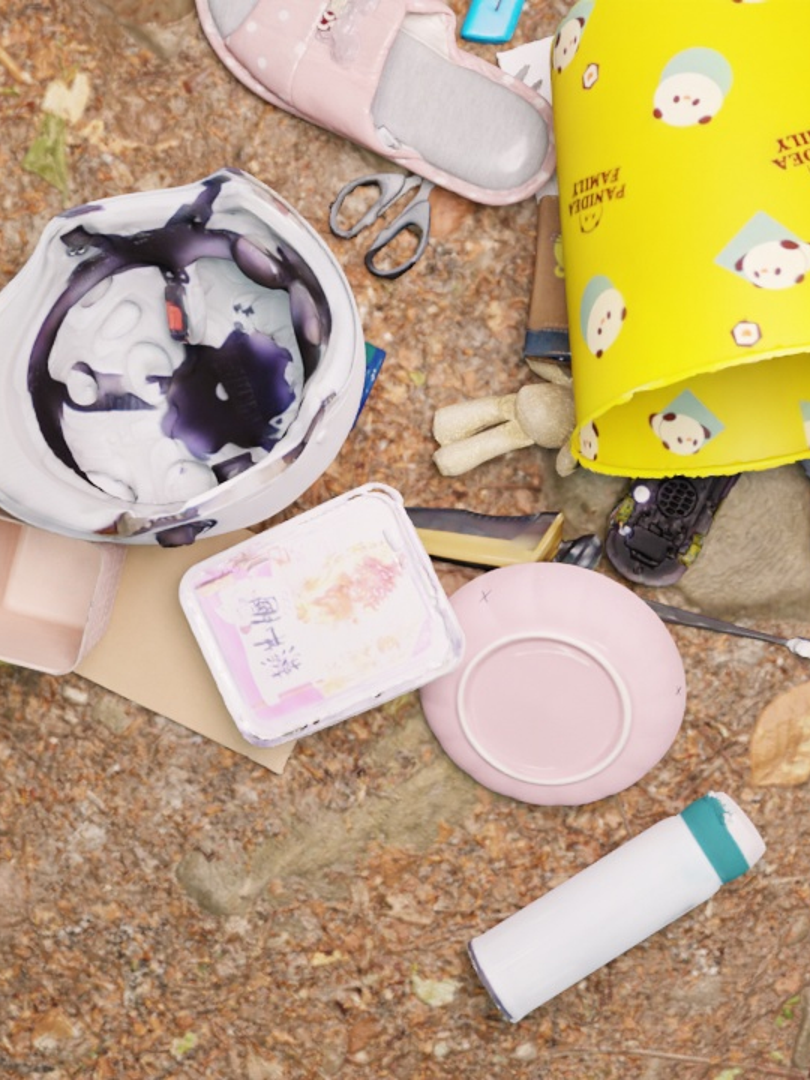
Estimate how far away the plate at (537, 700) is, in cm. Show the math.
Opposite edges: (419, 690), (686, 690)
Actual span ≈ 18.7 cm
Span in pixels = 686 − 419 = 267 px
Focal length ≈ 1380 px
Distance = focal length × actual span ÷ span in pixels = 1380 × 18.7 ÷ 267 = 96.7 cm
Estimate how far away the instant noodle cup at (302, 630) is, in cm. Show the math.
Opposite edges: (206, 665), (432, 564)
Actual span ≈ 16.9 cm
Span in pixels = √((432 − 206)² + (665 − 564)²) = 248 px
Distance = focal length × actual span ÷ span in pixels = 1380 × 16.9 ÷ 248 = 94.0 cm
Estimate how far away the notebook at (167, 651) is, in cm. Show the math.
Opposite edges: (250, 532), (250, 759)
Actual span ≈ 16.3 cm
Span in pixels = 759 − 532 = 227 px
Distance = focal length × actual span ÷ span in pixels = 1380 × 16.3 ÷ 227 = 99.1 cm
